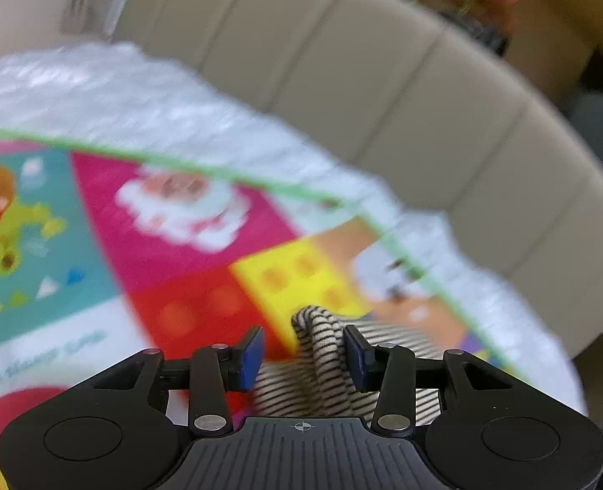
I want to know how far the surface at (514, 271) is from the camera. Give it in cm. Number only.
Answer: 50.3
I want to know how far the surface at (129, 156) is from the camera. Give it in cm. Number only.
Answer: 27.9
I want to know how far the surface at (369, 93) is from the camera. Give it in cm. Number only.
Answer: 48.1
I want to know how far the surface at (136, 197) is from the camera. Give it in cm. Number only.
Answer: 24.5
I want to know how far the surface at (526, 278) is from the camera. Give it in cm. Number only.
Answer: 49.8
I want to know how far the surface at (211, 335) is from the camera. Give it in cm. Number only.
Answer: 19.3
